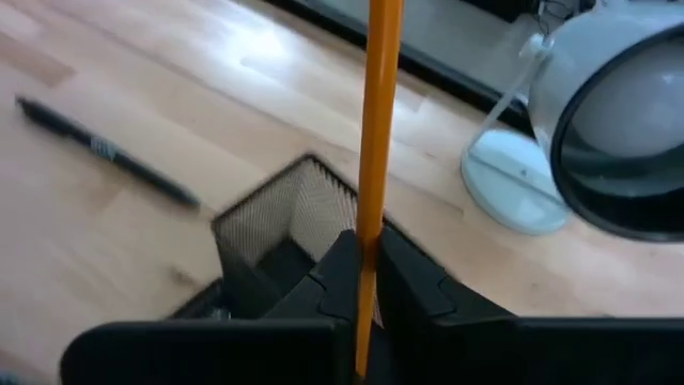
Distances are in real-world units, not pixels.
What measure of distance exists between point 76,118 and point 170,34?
118 millimetres

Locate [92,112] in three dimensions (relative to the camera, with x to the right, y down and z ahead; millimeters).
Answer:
(-188, -60, 258)

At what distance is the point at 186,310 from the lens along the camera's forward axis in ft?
0.655

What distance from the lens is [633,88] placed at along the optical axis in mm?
171

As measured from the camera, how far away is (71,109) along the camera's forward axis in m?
0.255

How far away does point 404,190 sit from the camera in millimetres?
289

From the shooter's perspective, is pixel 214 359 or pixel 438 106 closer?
pixel 214 359

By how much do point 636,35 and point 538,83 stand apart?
60 millimetres

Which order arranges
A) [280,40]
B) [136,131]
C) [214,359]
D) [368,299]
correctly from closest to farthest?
[214,359], [368,299], [136,131], [280,40]

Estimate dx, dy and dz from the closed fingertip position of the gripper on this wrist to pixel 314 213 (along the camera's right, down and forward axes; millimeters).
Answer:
(-26, -7, 82)

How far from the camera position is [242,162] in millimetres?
267

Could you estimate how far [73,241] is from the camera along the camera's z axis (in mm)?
209

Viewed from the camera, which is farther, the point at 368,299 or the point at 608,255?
the point at 608,255

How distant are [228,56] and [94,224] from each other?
0.187 m

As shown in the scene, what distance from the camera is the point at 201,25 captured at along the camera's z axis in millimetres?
335

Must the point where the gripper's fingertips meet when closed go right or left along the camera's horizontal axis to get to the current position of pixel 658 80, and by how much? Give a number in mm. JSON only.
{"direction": "right", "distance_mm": 141}

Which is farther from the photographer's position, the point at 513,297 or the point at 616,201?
the point at 513,297

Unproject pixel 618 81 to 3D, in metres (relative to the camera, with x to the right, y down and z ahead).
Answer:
(0.138, -0.056, 0.172)

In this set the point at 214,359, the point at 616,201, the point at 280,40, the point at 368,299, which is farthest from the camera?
the point at 280,40

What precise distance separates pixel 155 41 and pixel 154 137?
0.111m

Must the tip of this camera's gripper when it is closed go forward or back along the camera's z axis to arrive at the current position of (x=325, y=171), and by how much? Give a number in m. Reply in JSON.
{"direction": "forward", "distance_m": 0.052}

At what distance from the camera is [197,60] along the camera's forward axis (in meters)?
0.310

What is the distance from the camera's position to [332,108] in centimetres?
31.8

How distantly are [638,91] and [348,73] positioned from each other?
237 millimetres

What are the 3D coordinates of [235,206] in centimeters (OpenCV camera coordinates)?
(-4.4, 0.6, 14.5)

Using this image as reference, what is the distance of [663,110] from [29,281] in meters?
0.347

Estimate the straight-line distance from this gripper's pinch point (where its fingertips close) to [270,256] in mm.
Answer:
133
